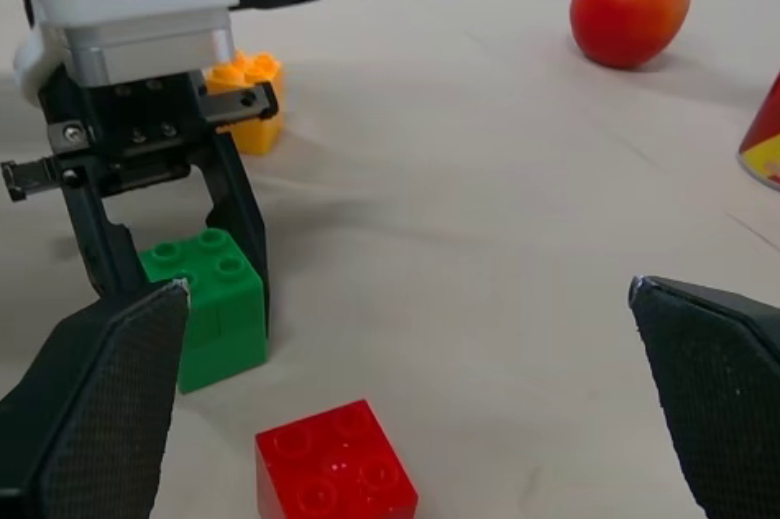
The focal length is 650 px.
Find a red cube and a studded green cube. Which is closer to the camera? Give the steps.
Red cube: at (335, 493), depth ≈ 14.8 cm
Studded green cube: at (227, 344), depth ≈ 20.3 cm
Compare the depths: 14.8 < 20.3
Closer: red cube
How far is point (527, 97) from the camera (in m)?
0.394
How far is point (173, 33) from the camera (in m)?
0.168
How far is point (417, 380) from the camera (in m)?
0.221
